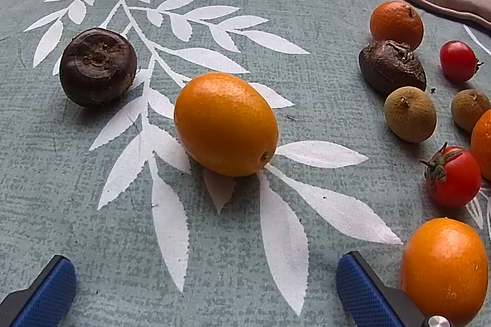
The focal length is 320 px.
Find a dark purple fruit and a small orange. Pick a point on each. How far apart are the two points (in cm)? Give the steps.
Dark purple fruit: pixel (97, 70), depth ≈ 14.9 cm
Small orange: pixel (227, 126), depth ≈ 11.2 cm
Gap across the image ≈ 7.0 cm
Depth gap = 14.9 - 11.2 = 3.7 cm
Total distance = √(gap across the image² + depth gap²) = √(7.0² + 3.7²) = 7.9 cm
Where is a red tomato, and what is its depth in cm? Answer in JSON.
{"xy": [453, 171], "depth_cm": 10.5}
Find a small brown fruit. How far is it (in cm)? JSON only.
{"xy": [410, 110], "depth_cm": 12.7}
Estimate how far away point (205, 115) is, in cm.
11.3
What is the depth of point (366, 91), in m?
0.161
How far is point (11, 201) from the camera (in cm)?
12.8
